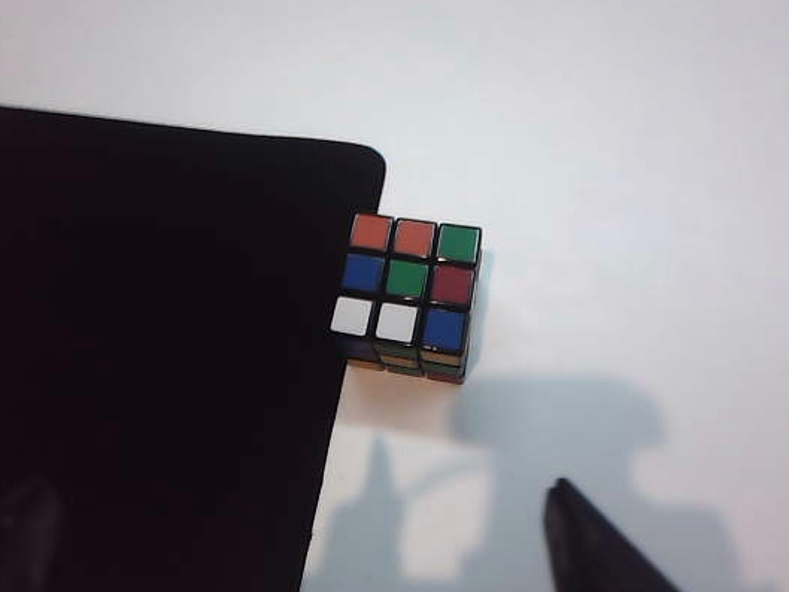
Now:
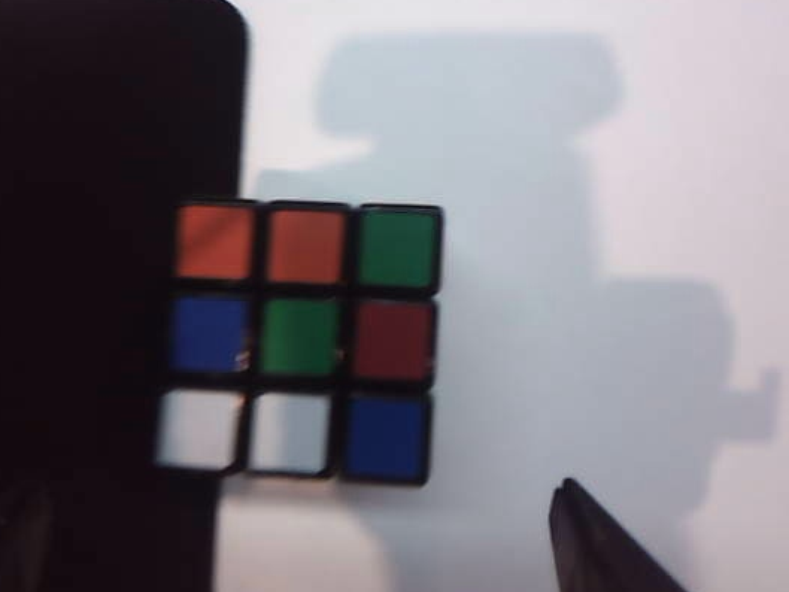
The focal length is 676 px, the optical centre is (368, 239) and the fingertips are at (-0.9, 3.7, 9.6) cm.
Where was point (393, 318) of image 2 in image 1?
[453, 274]
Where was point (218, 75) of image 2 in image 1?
[367, 183]
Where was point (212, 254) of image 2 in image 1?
[369, 236]
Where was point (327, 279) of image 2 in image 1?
[422, 253]
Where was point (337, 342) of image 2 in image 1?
[424, 282]
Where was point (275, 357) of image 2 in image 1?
[393, 286]
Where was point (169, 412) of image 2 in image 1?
[339, 307]
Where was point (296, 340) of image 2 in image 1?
[404, 279]
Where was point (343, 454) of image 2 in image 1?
[422, 336]
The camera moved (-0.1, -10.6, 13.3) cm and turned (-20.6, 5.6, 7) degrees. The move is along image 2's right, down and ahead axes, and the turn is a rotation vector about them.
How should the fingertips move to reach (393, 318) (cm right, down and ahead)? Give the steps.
In image 1: (453, 274)
Lens distortion: small
Corrected for the turn = (453, 274) rotated by (20.6, -5.6, -7) degrees = (377, 18)
Disparity in y = 18 - 318 = -300 px
Pixels from centre = 18 - 239 = -221 px
Depth = (focal length × move down - pixels from centre × move ahead) / disparity = (676 × (-10.6) - (-221) × 13.3) / (-300) = (-7165.6 - (-2939.3)) / (-300) = -4226.3 / (-300) = 14.1 cm
Right of the camera = (x - centre x) × depth / focal length = (393 - 368) × 14.1 / 676 = 0.5 cm
Down from the camera = (y - centre y) × depth / focal length = (318 - 239) × 14.1 / 676 = 1.6 cm
Offset = (right, down, depth) - fingertips = (0.5, 1.6, 14.1) - (-0.9, 3.7, 9.6) = (1.4, -2.1, 4.5) cm
Between the fingers? no
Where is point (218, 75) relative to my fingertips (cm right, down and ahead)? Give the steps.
In image 1: (367, 183)
Lens distortion: small
Corrected for the turn = (367, 183) rotated by (20.6, -5.6, -7) degrees = (273, -77)
Disparity in y = -77 - 75 = -152 px
Pixels from centre = -77 - 239 = -316 px
Depth = (focal length × move down - pixels from centre × move ahead) / disparity = (676 × (-10.6) - (-316) × 13.3) / (-152) = (-7165.6 - (-4202.8)) / (-152) = -2962.8 / (-152) = 19.5 cm
Right of the camera = (x - centre x) × depth / focal length = (218 - 368) × 19.5 / 676 = -4.3 cm
Down from the camera = (y - centre y) × depth / focal length = (75 - 239) × 19.5 / 676 = -4.7 cm
Offset = (right, down, depth) - fingertips = (-4.3, -4.7, 19.5) - (-0.9, 3.7, 9.6) = (-3.4, -8.4, 9.9) cm
Between the fingers? no
